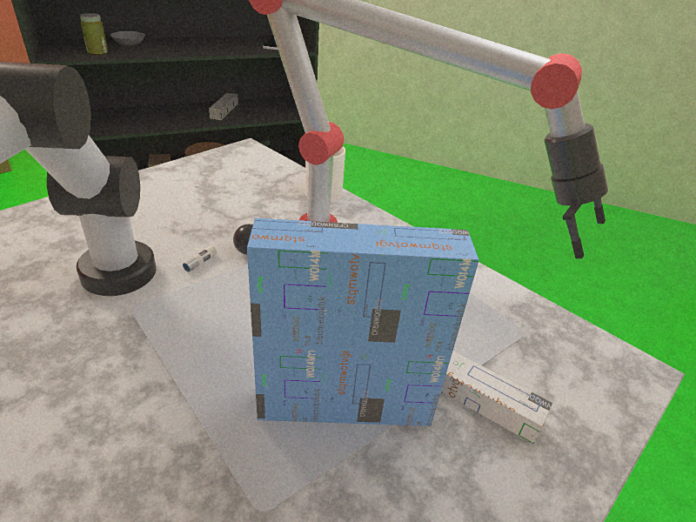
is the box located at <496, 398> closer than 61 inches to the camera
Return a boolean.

True

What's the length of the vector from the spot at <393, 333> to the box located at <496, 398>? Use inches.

Looks like 7.8 inches.

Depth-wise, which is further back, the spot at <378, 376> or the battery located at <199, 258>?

The battery located at <199, 258>, by depth.

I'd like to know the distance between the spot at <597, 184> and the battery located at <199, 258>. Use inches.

The distance is about 25.1 inches.

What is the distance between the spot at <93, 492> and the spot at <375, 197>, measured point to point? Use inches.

100.2 inches or so.

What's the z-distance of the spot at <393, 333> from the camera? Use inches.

Somewhere near 21.1 inches.

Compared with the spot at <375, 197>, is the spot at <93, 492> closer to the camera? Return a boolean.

True

